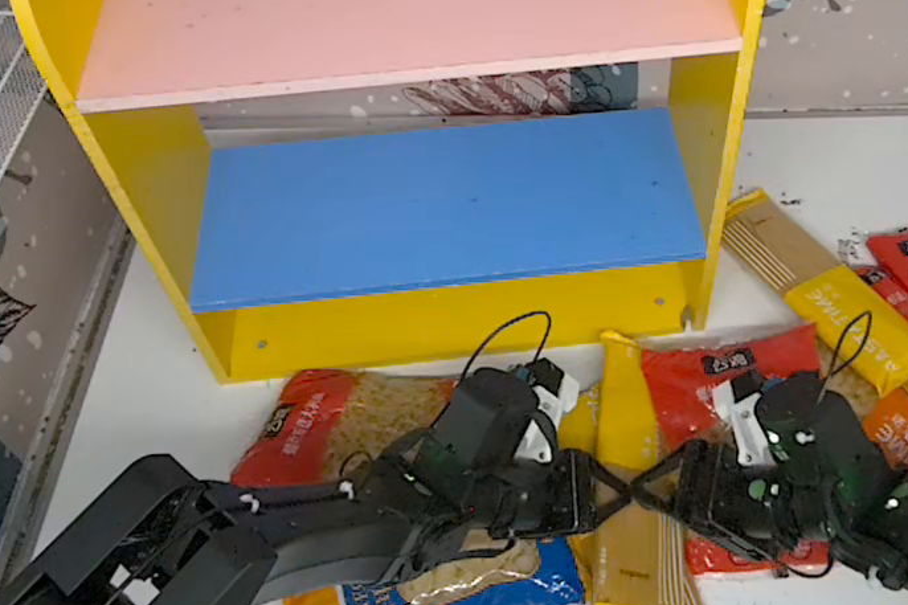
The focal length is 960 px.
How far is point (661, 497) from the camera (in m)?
0.799
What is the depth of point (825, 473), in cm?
68.6
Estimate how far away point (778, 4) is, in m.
1.168
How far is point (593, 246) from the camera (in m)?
0.919
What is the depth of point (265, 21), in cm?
74.1
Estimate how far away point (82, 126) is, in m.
0.706
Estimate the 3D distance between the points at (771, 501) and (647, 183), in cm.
34.7
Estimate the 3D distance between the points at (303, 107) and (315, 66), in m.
0.585
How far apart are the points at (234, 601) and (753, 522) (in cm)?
43.6
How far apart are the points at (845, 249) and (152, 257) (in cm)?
73.0
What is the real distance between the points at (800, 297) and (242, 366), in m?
0.583
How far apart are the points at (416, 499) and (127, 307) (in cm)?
56.2
